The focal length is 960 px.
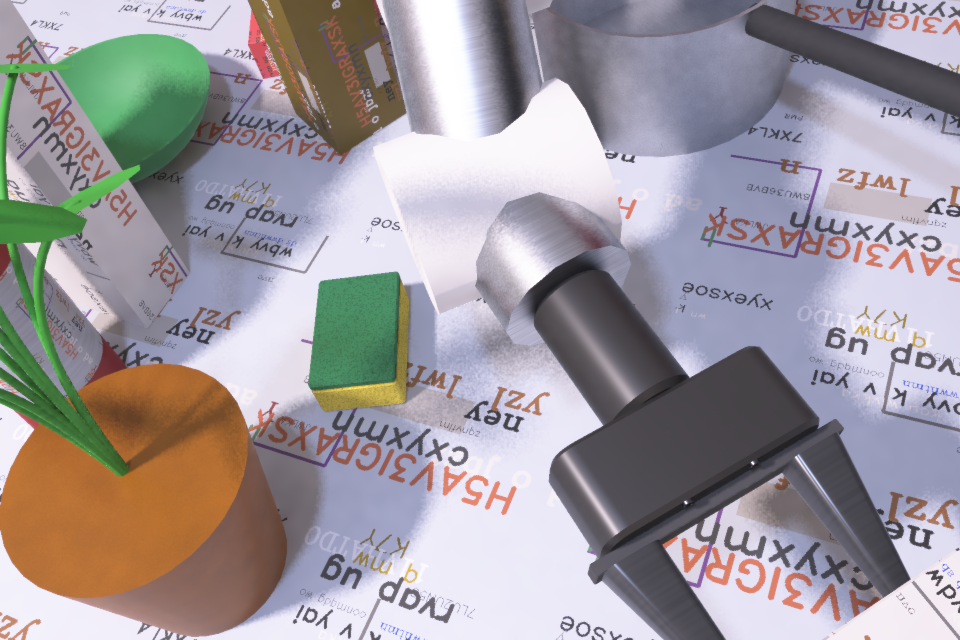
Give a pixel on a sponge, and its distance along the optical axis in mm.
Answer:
(360, 342), 640 mm

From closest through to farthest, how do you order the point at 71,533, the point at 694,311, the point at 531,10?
1. the point at 71,533
2. the point at 531,10
3. the point at 694,311

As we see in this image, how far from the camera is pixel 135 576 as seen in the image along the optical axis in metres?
0.468

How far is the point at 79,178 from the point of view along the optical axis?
0.629 m

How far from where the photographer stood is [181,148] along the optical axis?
0.800 meters

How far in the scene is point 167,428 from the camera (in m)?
0.516

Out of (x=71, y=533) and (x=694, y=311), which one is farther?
(x=694, y=311)

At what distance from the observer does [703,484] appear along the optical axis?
1.290ft

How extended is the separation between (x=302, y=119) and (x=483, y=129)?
1.371ft

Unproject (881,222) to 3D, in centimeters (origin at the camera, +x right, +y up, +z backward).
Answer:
(27.8, 6.8, -66.7)

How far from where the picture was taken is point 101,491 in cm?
50.0

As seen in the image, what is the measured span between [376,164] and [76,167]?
242mm

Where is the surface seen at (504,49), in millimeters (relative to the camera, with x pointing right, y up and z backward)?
(12, 128, -456)

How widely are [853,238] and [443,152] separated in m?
0.346

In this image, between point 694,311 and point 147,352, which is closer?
point 694,311

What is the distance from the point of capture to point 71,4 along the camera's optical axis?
1.009 m

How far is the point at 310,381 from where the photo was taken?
62.8 cm

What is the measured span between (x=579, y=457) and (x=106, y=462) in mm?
248
